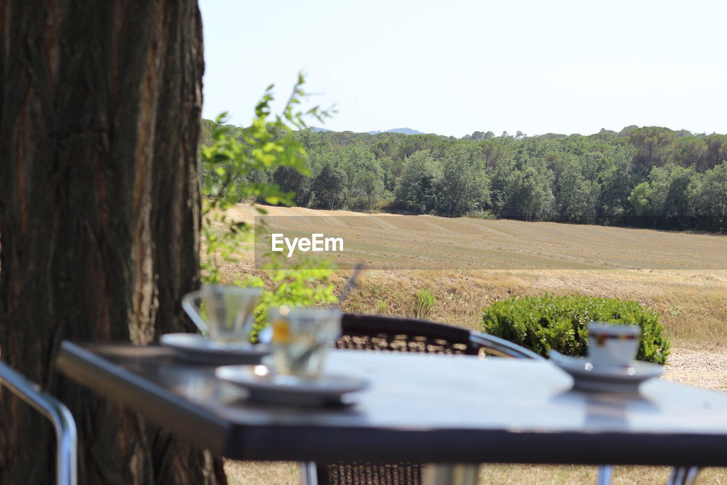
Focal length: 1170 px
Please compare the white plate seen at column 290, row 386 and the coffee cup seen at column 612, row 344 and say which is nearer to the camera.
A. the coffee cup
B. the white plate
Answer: B. the white plate
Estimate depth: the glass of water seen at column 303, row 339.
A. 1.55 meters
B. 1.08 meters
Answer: B. 1.08 meters
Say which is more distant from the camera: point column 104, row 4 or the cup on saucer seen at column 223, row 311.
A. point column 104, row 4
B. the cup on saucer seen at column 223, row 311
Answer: A. point column 104, row 4
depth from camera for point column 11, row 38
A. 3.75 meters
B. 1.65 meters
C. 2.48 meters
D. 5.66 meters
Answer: B. 1.65 meters
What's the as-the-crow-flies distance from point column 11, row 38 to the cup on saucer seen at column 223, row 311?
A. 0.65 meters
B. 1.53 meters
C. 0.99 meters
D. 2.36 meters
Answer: A. 0.65 meters
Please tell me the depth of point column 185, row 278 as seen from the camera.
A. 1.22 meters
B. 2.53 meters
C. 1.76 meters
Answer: C. 1.76 meters
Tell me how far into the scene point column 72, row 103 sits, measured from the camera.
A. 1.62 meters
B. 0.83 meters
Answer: A. 1.62 meters
